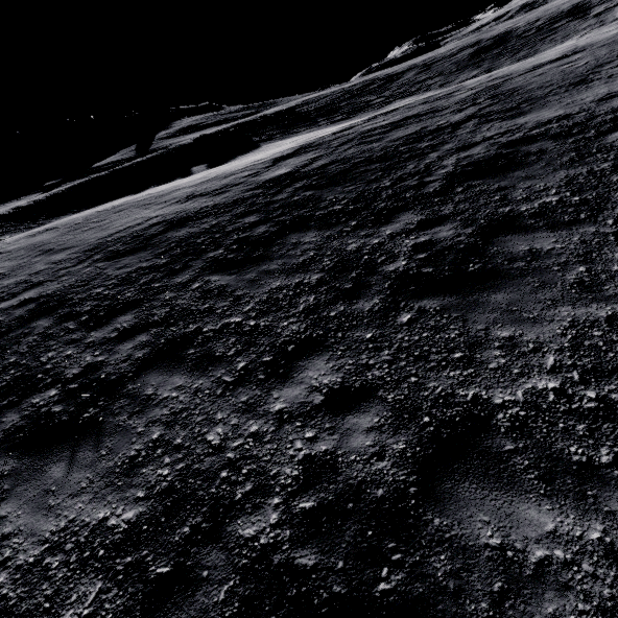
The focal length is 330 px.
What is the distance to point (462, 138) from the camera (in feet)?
31.5

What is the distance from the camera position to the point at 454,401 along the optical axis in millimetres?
3452

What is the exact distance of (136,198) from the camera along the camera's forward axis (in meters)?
16.1

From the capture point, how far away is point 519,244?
5.17m

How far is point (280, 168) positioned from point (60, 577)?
1218 cm

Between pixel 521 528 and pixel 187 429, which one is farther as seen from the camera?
pixel 187 429

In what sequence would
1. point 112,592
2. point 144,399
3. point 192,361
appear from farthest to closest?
1. point 192,361
2. point 144,399
3. point 112,592

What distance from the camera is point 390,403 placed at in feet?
11.8

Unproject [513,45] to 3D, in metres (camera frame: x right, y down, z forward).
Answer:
(17.60, -22.75, 29.40)

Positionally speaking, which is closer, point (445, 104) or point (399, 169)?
point (399, 169)

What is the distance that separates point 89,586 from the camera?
2844mm

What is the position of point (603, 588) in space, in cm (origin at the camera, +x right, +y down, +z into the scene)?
(194, 184, 220)

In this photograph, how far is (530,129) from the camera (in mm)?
8644

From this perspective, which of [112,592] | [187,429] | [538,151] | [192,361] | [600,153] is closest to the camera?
[112,592]

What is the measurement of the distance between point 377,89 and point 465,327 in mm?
37727

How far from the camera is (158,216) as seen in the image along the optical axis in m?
11.3

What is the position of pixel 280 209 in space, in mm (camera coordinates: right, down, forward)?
(-767, -2630, 8853)

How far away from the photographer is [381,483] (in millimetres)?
2981

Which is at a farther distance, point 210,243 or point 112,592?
point 210,243

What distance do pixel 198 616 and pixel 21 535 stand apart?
7.37ft

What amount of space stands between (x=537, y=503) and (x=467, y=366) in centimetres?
142

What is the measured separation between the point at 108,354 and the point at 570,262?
7.09 metres

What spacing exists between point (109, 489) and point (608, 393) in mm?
5107
